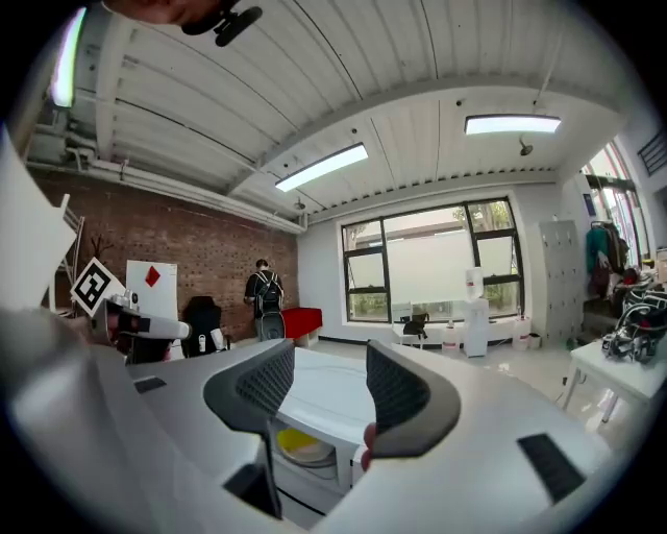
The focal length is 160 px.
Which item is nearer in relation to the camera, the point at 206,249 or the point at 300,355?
the point at 300,355

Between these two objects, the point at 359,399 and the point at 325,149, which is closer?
the point at 359,399

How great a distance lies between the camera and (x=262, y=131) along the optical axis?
135.0 centimetres

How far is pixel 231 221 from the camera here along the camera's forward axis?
2.47 metres

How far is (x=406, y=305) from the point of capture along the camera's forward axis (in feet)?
8.37

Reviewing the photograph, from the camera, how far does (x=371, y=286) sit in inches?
128.93

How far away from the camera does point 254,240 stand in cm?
287.5

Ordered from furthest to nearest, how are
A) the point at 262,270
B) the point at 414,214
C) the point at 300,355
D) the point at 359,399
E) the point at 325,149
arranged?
the point at 414,214 → the point at 262,270 → the point at 325,149 → the point at 300,355 → the point at 359,399

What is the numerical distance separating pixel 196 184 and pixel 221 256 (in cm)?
126.2

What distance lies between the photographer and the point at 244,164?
1.57 metres

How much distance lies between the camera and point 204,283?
6.494ft

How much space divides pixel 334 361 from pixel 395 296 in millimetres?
2882

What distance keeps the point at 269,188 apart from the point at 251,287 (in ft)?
5.57

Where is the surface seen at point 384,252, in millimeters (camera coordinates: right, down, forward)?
(1049, -251, 3161)

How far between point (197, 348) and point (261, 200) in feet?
9.10

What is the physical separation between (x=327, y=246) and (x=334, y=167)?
6.687 ft

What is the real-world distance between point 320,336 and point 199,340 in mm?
2424

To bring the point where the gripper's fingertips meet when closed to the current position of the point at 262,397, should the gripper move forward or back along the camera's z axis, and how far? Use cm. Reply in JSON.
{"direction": "back", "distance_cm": 5.6}

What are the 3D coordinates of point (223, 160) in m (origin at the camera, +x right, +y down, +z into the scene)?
(-1.483, -1.420, 1.638)

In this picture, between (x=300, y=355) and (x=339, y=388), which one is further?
(x=300, y=355)

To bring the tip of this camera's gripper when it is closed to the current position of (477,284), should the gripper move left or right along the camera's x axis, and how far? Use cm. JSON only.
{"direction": "right", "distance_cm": 209.9}

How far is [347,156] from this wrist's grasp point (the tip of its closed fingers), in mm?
1787

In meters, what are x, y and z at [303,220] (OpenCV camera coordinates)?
(-0.699, -1.054, 3.618)

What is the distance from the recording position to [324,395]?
0.882 feet

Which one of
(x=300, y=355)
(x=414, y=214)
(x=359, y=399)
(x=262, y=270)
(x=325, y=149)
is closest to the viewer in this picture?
(x=359, y=399)

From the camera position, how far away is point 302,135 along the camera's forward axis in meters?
1.37

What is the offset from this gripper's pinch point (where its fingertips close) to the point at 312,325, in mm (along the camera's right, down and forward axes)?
(-421, 1177, 2941)
